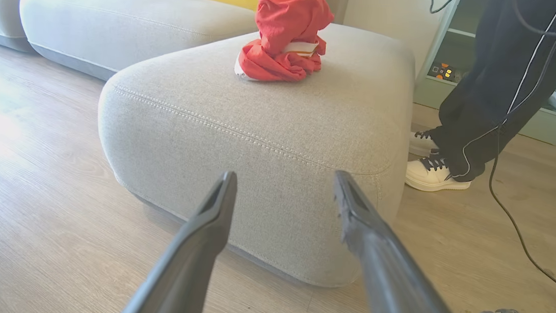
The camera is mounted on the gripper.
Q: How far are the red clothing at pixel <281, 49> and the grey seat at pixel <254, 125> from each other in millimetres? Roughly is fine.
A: 148 mm
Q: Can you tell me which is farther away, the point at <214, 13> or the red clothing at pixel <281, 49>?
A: the point at <214, 13>
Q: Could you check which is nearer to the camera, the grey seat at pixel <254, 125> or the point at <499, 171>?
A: the grey seat at pixel <254, 125>
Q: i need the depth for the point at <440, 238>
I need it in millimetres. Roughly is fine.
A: 695 mm
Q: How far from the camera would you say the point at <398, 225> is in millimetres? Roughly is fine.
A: 725 mm
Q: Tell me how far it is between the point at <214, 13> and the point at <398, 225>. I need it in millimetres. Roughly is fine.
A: 952 mm
